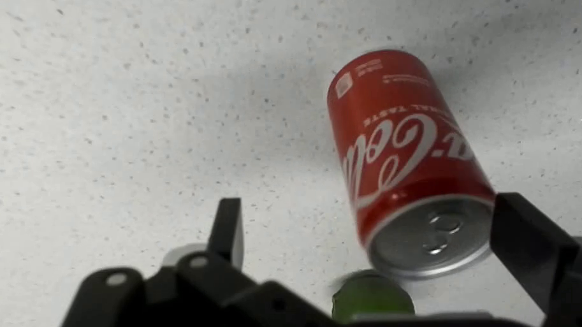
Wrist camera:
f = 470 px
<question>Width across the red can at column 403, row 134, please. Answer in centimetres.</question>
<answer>approx. 5.1cm</answer>
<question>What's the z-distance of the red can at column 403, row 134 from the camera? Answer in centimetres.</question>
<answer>approx. 18.4cm</answer>
